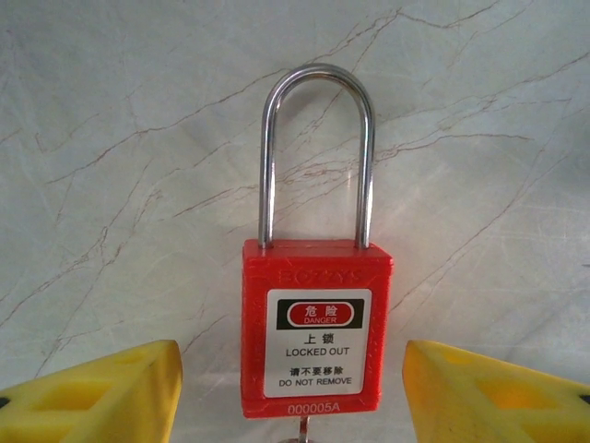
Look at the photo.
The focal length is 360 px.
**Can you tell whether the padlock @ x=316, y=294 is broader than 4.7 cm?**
no

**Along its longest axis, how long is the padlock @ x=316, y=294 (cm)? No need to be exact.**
10

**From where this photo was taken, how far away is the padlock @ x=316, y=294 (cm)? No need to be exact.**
9

